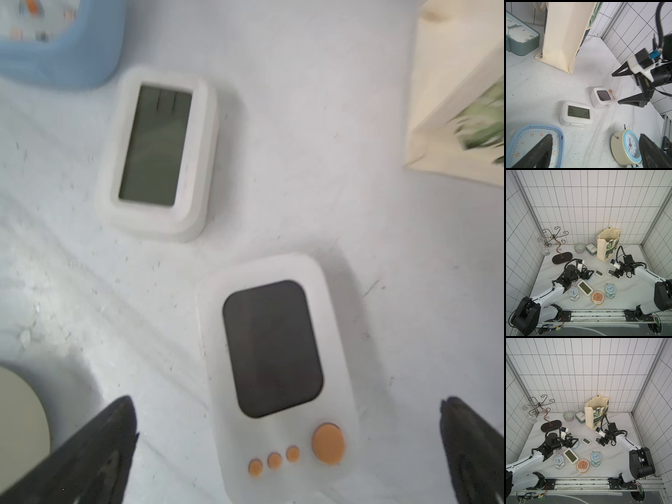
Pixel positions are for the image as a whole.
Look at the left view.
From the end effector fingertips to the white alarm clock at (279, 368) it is 5.2cm.
